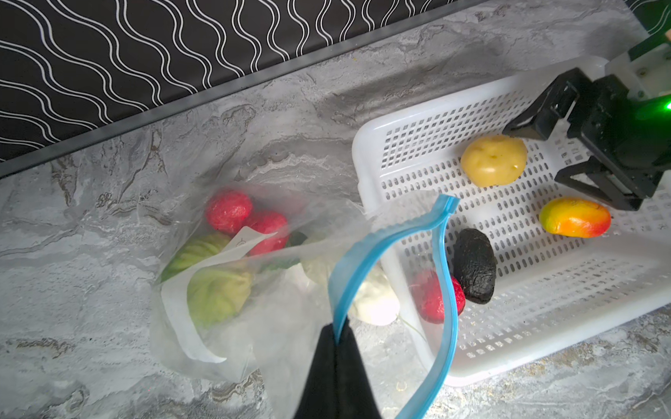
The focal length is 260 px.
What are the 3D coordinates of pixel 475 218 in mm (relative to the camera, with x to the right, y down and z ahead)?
(204, 10, 371)

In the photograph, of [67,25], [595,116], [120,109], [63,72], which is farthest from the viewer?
[120,109]

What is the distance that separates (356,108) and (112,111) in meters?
0.383

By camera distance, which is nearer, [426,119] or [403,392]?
[426,119]

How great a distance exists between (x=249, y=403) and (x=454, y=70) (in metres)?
0.545

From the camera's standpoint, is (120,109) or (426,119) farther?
(120,109)

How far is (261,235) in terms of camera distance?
12.32 inches

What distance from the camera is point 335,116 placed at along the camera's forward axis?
40.1 centimetres

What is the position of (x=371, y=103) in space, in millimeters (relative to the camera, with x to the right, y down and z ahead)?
(58, -161, 406)

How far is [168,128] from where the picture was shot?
1.298 ft

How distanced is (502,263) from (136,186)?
53.4 centimetres

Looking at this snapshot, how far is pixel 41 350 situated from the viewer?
34.4 cm

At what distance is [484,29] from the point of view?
0.432 m

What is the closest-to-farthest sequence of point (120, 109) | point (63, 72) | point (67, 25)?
point (67, 25) → point (63, 72) → point (120, 109)

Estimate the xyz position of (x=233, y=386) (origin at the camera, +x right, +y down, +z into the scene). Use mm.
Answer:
(-127, 207, 338)

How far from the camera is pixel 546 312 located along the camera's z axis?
285mm

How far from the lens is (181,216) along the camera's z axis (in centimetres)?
37.4

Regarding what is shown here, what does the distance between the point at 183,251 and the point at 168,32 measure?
0.884ft

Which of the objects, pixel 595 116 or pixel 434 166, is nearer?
pixel 595 116

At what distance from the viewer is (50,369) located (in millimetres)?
340

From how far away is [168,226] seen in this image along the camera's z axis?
0.371m

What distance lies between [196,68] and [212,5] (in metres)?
0.099

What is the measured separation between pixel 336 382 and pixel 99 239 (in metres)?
0.441
